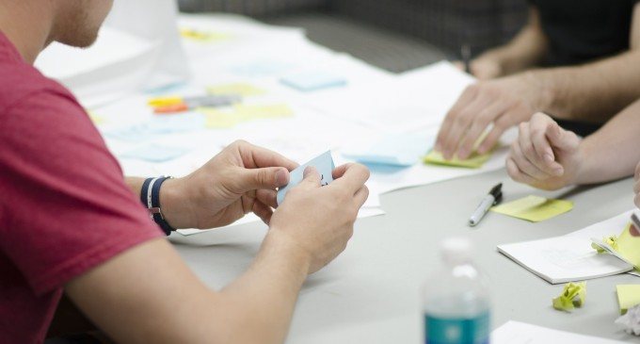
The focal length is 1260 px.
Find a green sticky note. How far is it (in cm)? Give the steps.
Position in the image: (534, 208)
Opposite edges: (490, 209), (572, 206)
Apparent span = √((572 - 490)² + (209 - 206)²) = 82 px
Physical span ≈ 9.4 cm
Distance = focal length · physical span / apparent span = 1260 · 9.4 / 82 = 144.4 cm
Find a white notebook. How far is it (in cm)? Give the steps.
Position in the image: (570, 253)
Opposite edges: (500, 252), (632, 265)
Apparent span = √((632 - 500)² + (265 - 252)²) = 133 px
Physical span ≈ 13.8 cm
Distance = focal length · physical span / apparent span = 1260 · 13.8 / 133 = 130.7 cm
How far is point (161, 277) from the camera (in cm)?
110.1
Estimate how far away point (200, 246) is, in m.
1.39
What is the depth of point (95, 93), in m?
1.91
